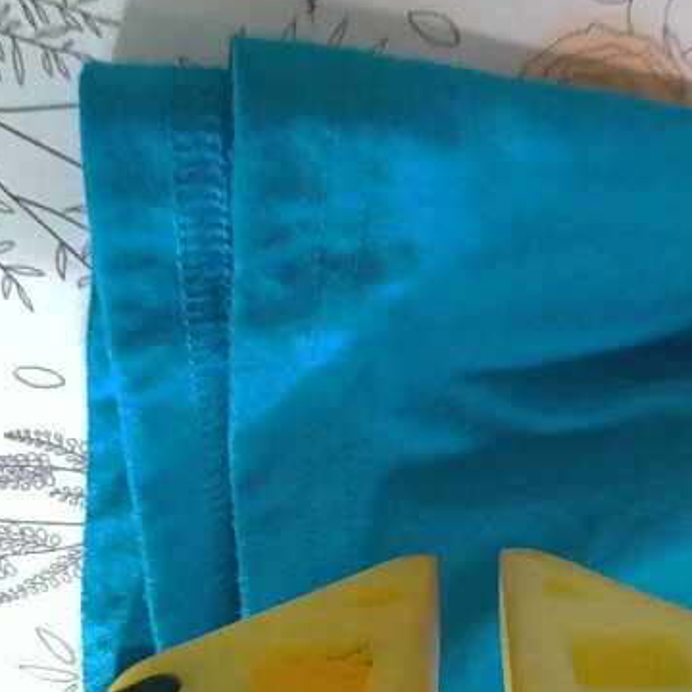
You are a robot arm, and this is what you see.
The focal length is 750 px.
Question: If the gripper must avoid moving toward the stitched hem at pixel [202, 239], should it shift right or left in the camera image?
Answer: Right

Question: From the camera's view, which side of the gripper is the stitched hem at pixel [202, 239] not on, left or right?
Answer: Right

